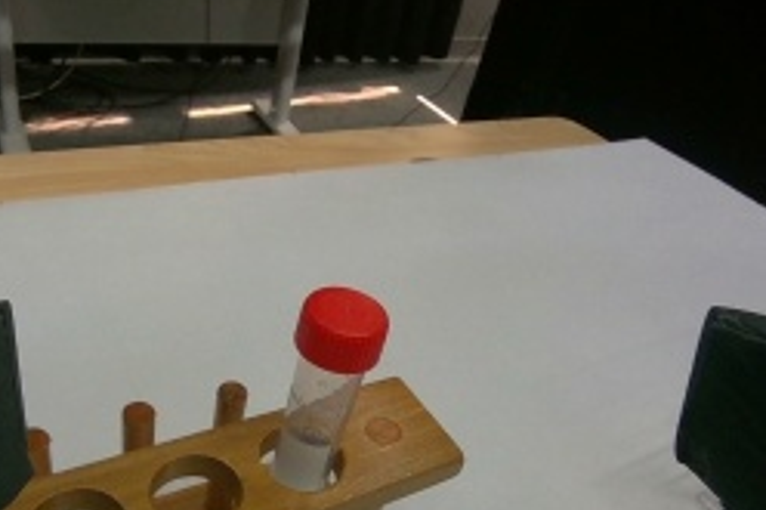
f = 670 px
Question: Any idea how wide the red cap is? (in centimetres) Number only.
Answer: 1.9

